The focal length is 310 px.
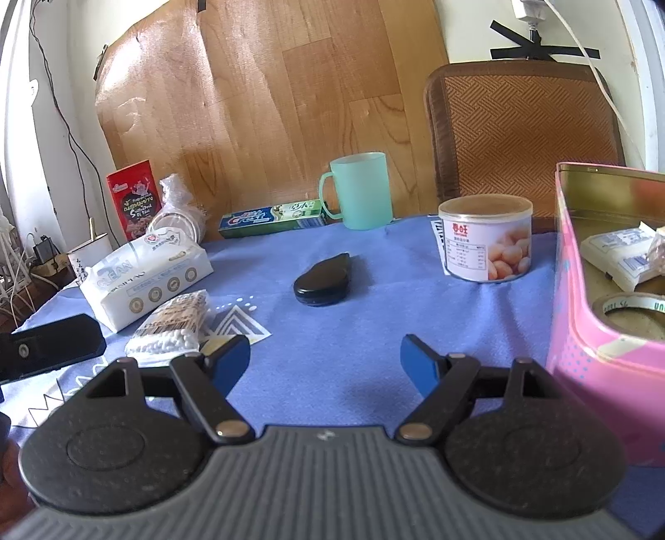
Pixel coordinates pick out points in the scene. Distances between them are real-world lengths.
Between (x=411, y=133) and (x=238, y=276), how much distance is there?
343 millimetres

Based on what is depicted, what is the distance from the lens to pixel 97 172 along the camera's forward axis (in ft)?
2.130

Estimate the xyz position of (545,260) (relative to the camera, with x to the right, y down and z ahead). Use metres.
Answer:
(0.196, -0.006, 0.223)

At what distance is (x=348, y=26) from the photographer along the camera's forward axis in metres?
0.386

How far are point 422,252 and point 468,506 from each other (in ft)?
0.920

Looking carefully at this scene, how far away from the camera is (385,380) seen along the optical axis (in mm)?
163

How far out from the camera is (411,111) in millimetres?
434

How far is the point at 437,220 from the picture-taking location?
0.390m

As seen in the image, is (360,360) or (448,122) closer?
(360,360)

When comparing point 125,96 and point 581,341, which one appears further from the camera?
point 125,96

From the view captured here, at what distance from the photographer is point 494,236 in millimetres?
206

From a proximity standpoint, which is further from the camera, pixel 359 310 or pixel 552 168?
pixel 552 168

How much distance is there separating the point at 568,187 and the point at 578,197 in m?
0.019

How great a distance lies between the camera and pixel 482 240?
21.2 centimetres

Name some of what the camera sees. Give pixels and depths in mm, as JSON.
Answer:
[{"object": "pink tin", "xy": [582, 344], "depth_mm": 76}, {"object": "tissue pack", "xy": [145, 278], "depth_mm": 304}, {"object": "blue cloth", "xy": [353, 332], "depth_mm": 211}]

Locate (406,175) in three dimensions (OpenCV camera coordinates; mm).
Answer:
(137, -148, 481)

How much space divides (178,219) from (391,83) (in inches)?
15.70

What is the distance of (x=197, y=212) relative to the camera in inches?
19.86
